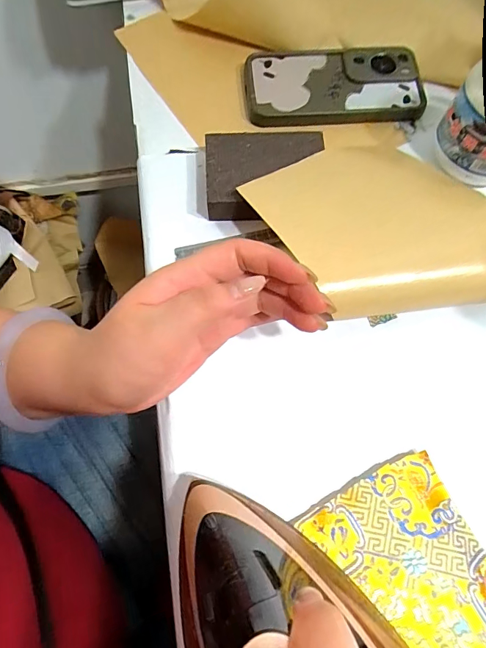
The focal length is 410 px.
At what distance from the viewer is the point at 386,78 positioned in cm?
38.1

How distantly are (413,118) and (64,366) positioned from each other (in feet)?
1.195

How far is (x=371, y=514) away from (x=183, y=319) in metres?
0.170

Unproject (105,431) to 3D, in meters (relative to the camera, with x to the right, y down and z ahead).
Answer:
(-0.143, 0.112, 0.425)

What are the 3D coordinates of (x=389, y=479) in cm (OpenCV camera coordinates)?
(9.4, 10.0, 26.3)

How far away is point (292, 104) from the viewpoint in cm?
37.8

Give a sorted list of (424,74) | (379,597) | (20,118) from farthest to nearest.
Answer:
(20,118) > (424,74) > (379,597)

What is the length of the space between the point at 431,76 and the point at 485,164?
0.137 metres

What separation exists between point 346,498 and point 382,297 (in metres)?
0.140

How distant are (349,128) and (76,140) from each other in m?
0.545

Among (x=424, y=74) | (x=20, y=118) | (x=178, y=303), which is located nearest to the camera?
(x=178, y=303)

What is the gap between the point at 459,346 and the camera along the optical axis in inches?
12.35

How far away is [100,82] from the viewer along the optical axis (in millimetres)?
593

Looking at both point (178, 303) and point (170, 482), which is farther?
point (170, 482)

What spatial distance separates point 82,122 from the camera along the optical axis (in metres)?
0.674

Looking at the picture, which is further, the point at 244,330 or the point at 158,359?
the point at 244,330

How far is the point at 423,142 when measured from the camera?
1.230ft

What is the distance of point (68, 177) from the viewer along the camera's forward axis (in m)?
0.740

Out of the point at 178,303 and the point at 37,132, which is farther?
the point at 37,132

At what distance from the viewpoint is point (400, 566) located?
9.66 inches

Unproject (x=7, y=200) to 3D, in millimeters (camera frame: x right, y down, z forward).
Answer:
(-416, -217, 724)

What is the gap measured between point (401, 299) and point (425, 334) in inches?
1.46

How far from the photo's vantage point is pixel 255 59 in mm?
380
